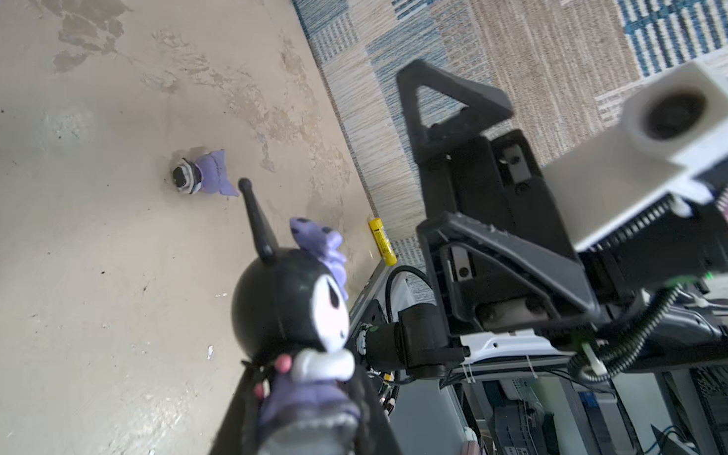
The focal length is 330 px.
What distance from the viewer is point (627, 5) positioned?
578 mm

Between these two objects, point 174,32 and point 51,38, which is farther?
point 174,32

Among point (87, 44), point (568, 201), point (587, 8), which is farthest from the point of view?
point (587, 8)

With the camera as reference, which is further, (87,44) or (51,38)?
(87,44)

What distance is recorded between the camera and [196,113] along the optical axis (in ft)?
1.14

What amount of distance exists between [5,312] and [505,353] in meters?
0.51

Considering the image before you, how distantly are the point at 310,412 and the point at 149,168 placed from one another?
291mm

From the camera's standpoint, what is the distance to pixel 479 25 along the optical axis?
0.64m

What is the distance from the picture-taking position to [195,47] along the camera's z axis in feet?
1.21

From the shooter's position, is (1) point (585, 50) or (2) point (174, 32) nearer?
(2) point (174, 32)

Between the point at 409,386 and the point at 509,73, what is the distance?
1.909 feet

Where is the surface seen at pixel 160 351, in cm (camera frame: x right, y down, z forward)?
(-16.4, 9.3, 25.4)

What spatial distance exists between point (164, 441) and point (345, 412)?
0.25 metres

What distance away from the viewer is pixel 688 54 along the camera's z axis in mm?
577

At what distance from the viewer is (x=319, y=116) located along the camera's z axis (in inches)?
25.11

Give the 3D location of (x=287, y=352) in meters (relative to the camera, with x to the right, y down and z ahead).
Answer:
(-0.019, 0.028, 0.082)

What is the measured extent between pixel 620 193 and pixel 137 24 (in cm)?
41.6

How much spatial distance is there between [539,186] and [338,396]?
16.4cm

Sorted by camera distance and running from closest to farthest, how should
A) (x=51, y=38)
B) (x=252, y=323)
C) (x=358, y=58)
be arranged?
(x=252, y=323), (x=51, y=38), (x=358, y=58)

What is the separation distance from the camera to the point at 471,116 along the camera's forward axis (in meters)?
0.21

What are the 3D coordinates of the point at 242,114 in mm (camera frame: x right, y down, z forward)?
(-166, -143, 421)

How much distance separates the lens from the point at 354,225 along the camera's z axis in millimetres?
650

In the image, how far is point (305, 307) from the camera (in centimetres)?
8.3
